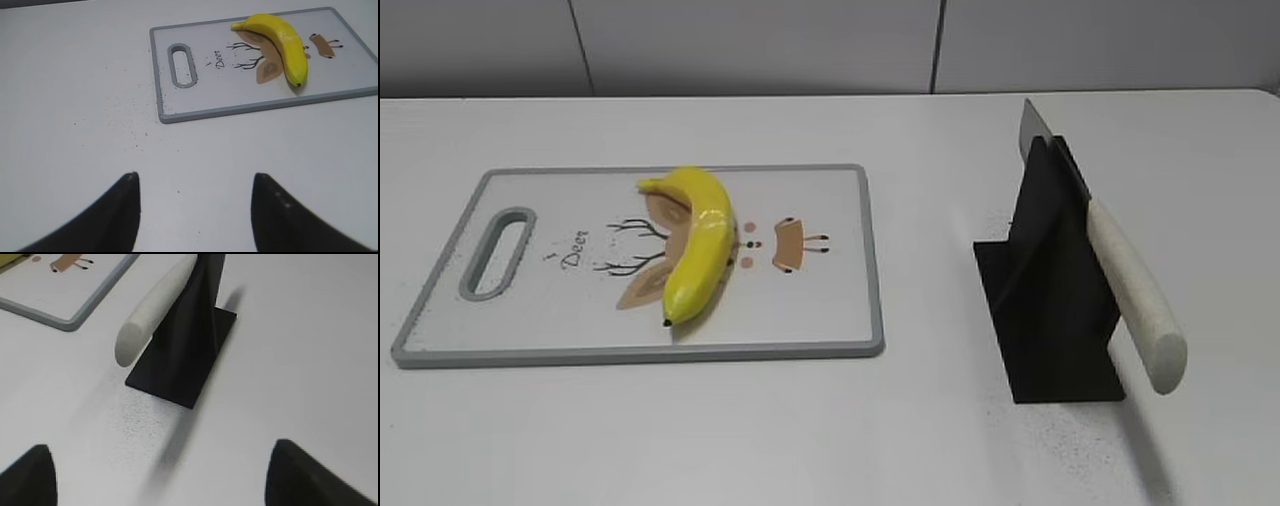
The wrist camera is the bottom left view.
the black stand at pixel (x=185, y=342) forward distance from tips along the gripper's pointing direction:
29.3cm
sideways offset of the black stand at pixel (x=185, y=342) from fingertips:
2.6cm to the right
